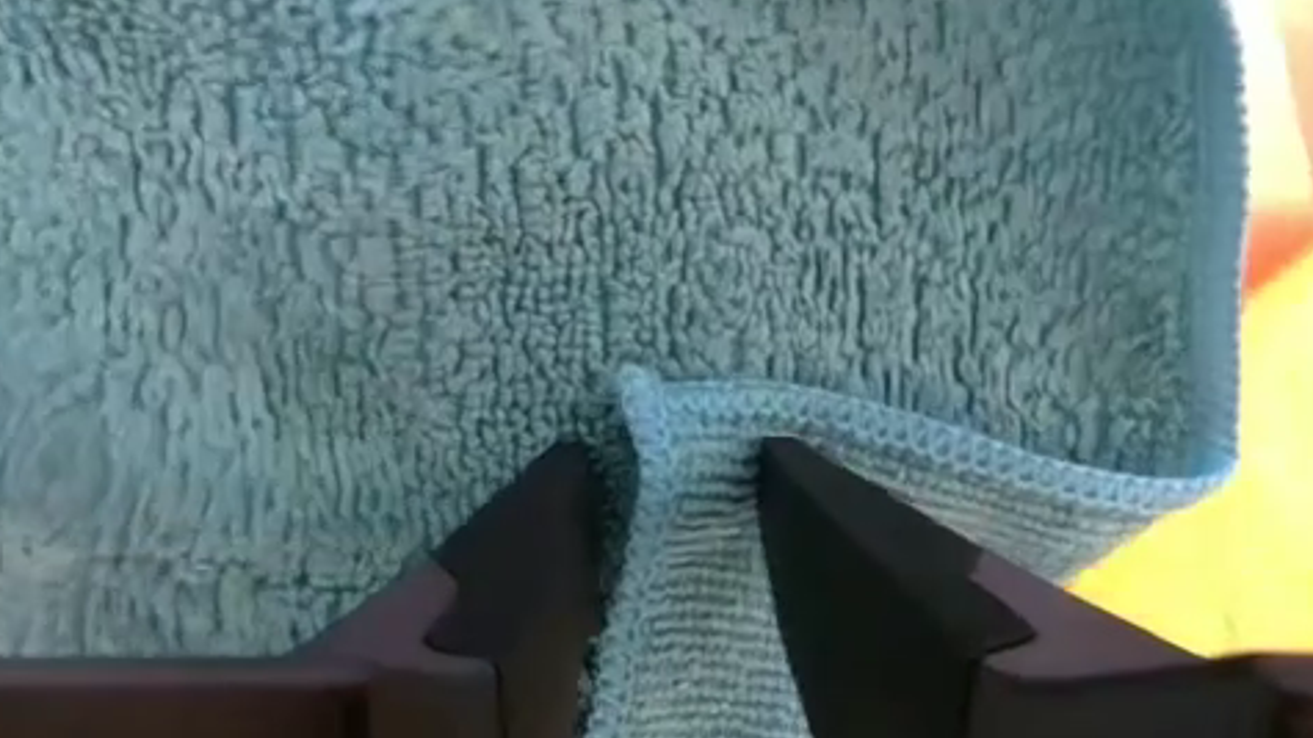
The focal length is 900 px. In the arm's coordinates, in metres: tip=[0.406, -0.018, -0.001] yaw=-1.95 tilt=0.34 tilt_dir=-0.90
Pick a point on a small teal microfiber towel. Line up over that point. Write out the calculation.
Small teal microfiber towel: pixel (305, 158)
Going straight down, the gripper lands at: (668, 480)
Offset right in the image ≈ -0.042 m
Offset up in the image ≈ 0.038 m
Image right, in the arm's axes = (cos(yaw), sin(yaw)) = (cos(-1.95), sin(-1.95)) = (-0.370, -0.929)
Image up, in the arm's axes = (-sin(yaw), cos(yaw)) = (0.929, -0.370)
Move = offset right × image right + offset up × image up = -0.042 × (-0.370, -0.929) + 0.038 × (0.929, -0.370) = (0.051, 0.025) m
Target = tip + move = (0.406, -0.018) + (0.051, 0.025) = (0.457, 0.007) m
Length of the move = √(0.051² + 0.025²) = 0.057 m
Already lined up (within 0.02 m)? 0.057 ≥ 0.02, so no
